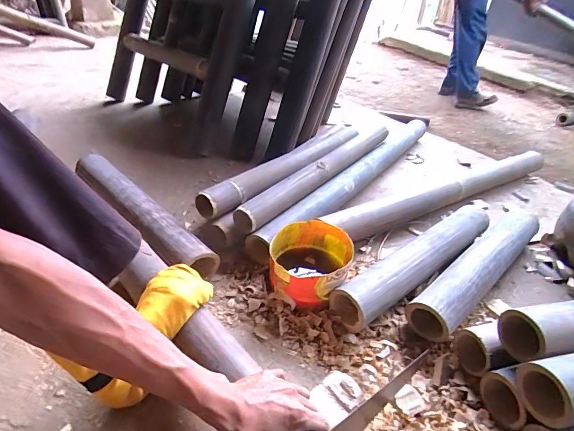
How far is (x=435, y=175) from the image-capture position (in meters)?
1.088

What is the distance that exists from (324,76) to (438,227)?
0.623 m

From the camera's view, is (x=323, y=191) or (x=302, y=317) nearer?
(x=302, y=317)

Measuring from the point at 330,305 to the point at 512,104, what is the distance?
1878mm

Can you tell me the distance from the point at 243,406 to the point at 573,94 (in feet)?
7.161

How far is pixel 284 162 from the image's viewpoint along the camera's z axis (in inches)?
35.07

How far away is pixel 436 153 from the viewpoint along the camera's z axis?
1166 millimetres

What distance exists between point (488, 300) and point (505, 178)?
18.31 inches

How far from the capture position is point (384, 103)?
1.962m

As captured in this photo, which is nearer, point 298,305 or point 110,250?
point 110,250

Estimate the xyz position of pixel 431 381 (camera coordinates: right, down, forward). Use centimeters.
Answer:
(22.4, 25.7, 56.0)

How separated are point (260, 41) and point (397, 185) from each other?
2.140ft

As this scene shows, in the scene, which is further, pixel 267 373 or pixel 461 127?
pixel 461 127

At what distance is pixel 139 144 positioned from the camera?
1.153 meters

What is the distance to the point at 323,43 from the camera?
1.028 metres

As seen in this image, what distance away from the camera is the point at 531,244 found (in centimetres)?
83.4

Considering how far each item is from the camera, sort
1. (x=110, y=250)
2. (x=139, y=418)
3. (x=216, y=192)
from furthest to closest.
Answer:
(x=216, y=192), (x=139, y=418), (x=110, y=250)

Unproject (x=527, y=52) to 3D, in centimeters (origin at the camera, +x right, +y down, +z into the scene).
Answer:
(135.4, -92.0, 203.7)

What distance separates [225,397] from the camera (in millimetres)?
352

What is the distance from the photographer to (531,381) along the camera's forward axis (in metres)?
0.452

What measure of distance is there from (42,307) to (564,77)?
2613 mm

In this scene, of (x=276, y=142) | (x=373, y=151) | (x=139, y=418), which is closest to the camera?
(x=139, y=418)

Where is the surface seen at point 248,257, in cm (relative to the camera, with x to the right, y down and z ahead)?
(-8.0, 8.5, 73.7)
